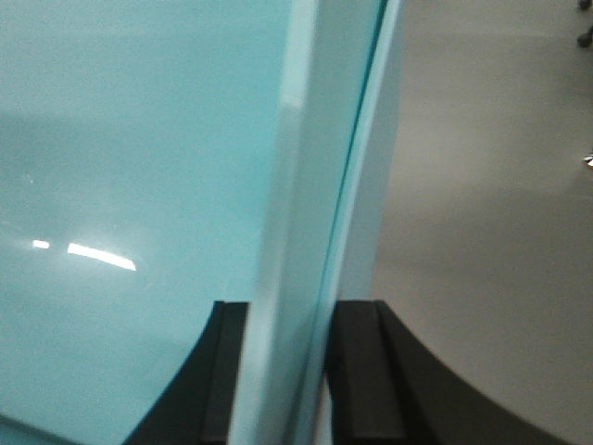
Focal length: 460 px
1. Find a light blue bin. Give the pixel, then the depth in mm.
(140,139), 211 mm
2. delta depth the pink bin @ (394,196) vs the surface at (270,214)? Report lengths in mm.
There isn't a pink bin in this view.
